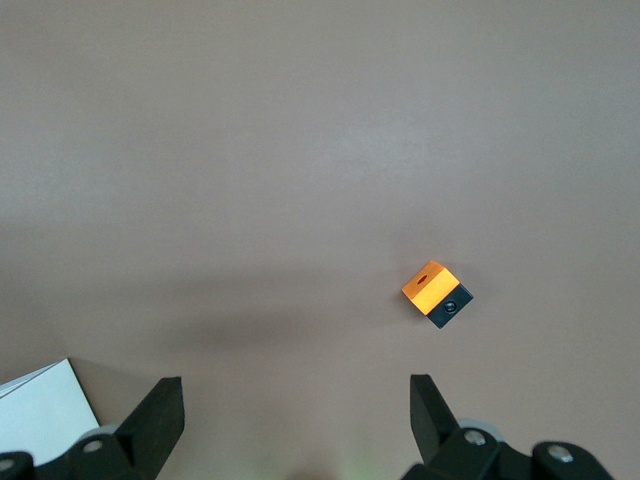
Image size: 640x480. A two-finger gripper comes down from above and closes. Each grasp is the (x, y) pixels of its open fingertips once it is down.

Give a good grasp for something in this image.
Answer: [[419, 316], [453, 269]]

